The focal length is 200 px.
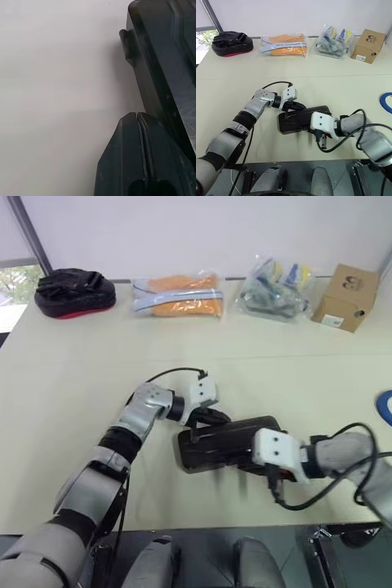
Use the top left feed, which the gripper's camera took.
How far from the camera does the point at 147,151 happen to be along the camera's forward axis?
6.3cm

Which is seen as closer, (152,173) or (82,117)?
(152,173)

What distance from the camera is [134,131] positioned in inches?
2.84

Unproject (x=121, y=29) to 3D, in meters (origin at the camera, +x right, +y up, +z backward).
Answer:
(0.018, 0.053, -0.151)

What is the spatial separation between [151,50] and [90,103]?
4.6 centimetres

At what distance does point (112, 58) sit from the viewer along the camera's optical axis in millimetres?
137

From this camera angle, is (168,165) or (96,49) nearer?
(168,165)

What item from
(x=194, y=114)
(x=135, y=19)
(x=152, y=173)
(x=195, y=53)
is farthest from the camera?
(x=135, y=19)

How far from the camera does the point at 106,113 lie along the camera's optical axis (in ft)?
0.373

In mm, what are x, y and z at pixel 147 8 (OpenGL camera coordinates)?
(32, 57, -126)

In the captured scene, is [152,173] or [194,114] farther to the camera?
[194,114]

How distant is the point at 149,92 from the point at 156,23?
4.5cm

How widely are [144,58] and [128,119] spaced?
4.4 cm

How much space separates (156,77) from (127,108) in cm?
2.8

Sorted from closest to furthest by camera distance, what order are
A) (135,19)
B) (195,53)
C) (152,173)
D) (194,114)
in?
1. (152,173)
2. (194,114)
3. (195,53)
4. (135,19)

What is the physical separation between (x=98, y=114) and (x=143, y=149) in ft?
0.172

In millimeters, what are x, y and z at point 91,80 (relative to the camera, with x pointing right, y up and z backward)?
(-4, 11, -126)

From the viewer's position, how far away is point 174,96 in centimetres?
8.4

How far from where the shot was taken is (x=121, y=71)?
131 mm

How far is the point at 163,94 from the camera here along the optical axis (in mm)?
89

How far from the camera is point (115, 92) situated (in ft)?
0.398

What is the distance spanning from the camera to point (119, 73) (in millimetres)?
129
